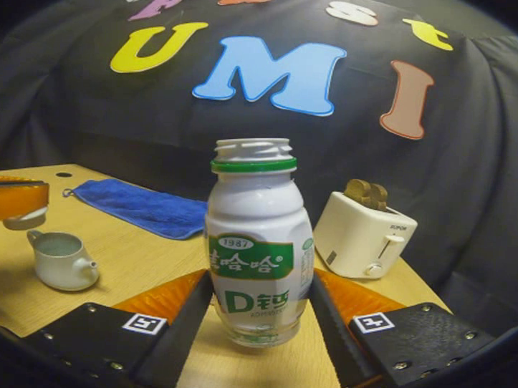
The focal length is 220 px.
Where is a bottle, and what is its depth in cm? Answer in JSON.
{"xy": [258, 222], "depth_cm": 9.6}
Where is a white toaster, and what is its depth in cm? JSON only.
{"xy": [362, 235], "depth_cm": 30.4}
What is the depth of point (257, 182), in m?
0.10
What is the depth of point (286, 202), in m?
0.10
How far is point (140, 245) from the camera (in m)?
0.31
